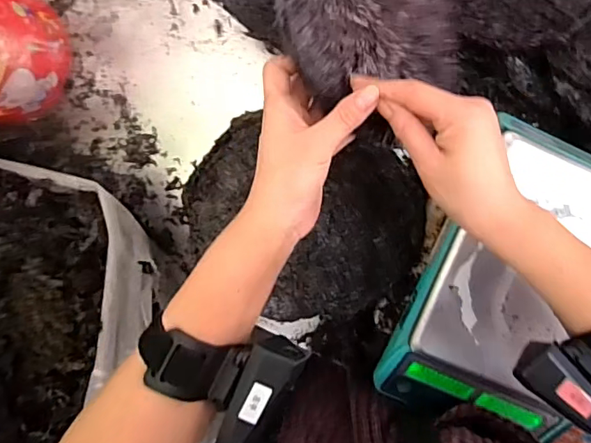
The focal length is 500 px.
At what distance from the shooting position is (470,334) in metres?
0.469

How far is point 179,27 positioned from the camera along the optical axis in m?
0.627

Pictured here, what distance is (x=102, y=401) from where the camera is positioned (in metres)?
0.346

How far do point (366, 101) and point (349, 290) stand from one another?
28.8 cm

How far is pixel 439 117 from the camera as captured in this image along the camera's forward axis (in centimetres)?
29.8

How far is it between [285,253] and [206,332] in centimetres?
7.0

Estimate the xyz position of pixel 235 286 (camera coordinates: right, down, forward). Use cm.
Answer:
(-3.4, 4.0, 33.8)

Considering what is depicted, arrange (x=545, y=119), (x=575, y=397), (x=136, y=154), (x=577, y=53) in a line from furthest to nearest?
(x=136, y=154) > (x=545, y=119) > (x=577, y=53) > (x=575, y=397)

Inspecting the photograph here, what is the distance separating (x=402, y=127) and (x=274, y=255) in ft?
0.395

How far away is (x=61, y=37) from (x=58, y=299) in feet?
1.003

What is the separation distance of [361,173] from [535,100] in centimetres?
23.2

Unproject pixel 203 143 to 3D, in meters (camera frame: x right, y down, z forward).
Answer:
(-0.109, -0.100, 0.652)

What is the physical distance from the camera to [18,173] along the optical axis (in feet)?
1.931

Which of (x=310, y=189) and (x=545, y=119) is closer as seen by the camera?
(x=310, y=189)

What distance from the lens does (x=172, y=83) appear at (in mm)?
635

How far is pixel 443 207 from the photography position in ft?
1.046

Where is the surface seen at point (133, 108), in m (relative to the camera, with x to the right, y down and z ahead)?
(-0.190, -0.142, 0.647)

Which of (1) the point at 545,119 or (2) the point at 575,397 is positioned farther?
(1) the point at 545,119

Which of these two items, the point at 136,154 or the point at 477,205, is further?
the point at 136,154

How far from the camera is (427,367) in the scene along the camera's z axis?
526mm

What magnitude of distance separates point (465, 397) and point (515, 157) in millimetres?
264

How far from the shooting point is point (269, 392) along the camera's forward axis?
34.1cm

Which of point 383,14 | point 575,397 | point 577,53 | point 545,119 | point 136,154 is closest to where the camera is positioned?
point 575,397
